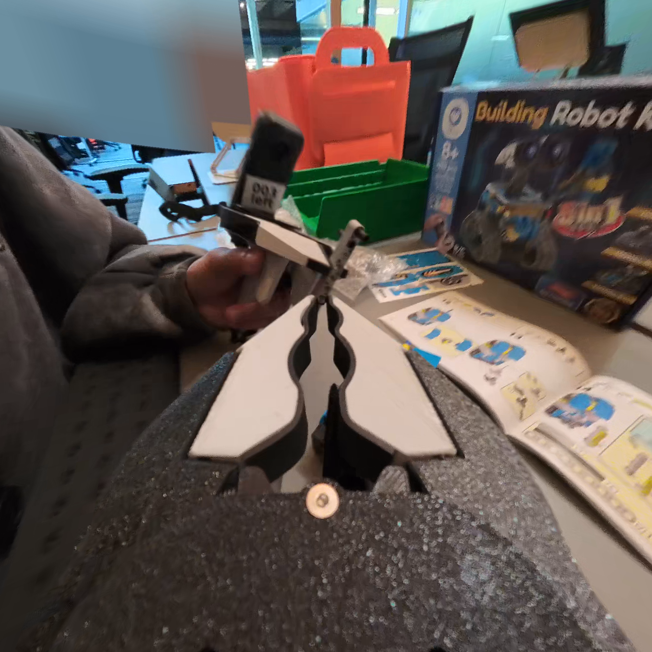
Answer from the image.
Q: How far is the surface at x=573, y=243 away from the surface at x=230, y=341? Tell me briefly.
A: Looks like 42.7 cm.
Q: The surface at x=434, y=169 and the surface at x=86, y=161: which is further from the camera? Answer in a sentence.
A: The surface at x=86, y=161 is further.
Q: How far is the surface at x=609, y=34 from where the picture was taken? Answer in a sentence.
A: The surface at x=609, y=34 sits about 258.5 cm away.
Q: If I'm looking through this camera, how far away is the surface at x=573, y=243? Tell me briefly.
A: Roughly 32.2 cm.
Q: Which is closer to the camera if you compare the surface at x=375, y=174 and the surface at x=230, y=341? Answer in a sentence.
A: The nearer one is the surface at x=230, y=341.
